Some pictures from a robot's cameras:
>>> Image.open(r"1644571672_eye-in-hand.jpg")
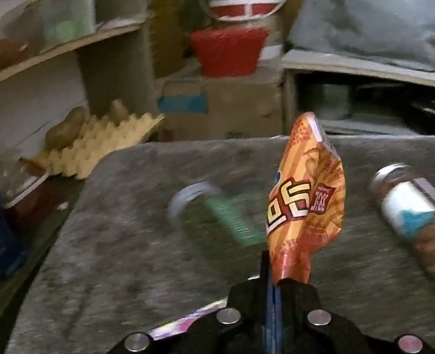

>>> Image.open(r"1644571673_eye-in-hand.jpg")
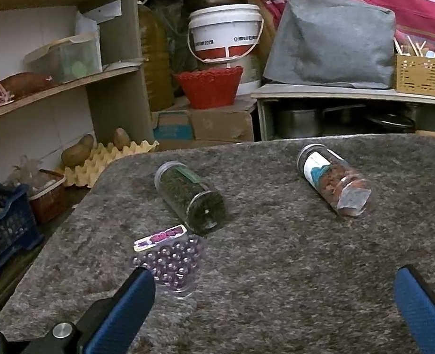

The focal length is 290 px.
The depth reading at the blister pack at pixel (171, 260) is 30.0 centimetres.
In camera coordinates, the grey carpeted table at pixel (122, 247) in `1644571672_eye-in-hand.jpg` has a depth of 30.1 centimetres.
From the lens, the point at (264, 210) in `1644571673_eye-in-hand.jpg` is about 37.8 centimetres away.
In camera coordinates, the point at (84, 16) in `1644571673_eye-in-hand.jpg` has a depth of 83.1 centimetres.
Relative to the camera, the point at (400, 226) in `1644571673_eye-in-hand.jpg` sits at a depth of 28.9 centimetres.
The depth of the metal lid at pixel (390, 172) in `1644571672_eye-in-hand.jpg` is 27.5 centimetres.
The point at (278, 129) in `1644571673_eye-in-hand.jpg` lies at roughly 105.4 centimetres from the camera.
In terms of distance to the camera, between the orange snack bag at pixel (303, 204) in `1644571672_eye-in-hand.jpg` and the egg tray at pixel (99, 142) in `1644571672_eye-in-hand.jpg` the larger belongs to the egg tray.
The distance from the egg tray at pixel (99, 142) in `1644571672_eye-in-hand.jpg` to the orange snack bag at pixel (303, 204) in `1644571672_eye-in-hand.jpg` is 67.7 centimetres.
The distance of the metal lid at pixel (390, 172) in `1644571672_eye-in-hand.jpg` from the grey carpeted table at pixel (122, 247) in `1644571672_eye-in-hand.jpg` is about 30.2 centimetres.
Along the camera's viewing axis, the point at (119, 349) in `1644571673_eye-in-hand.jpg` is 7.7 centimetres out.
